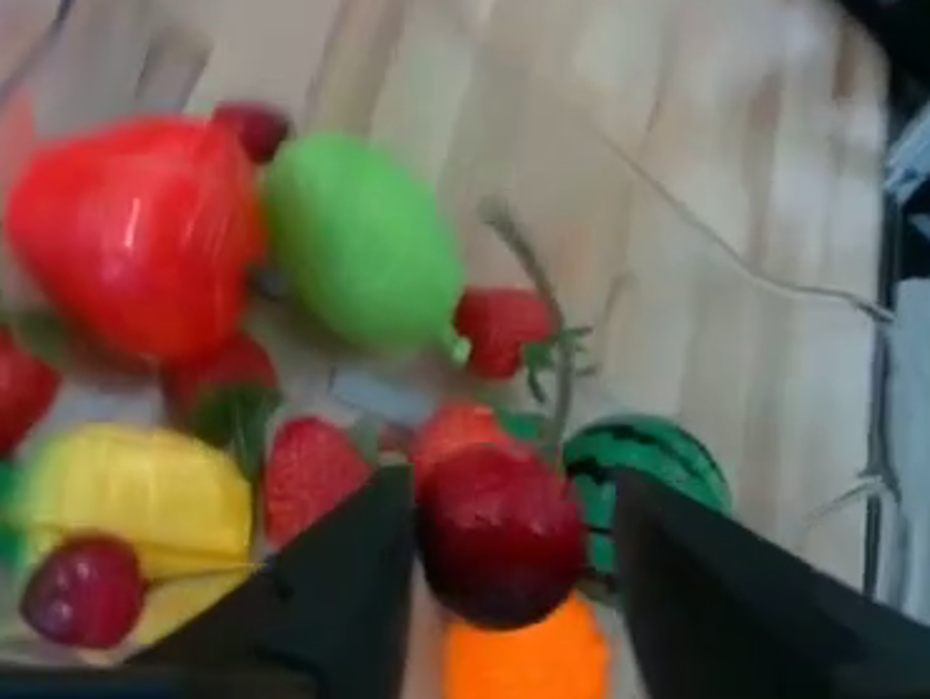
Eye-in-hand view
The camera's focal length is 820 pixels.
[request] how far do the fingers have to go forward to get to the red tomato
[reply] 3.2 in
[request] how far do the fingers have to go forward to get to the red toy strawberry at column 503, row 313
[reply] 6.0 in
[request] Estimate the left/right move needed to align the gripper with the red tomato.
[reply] left: 3.0 in
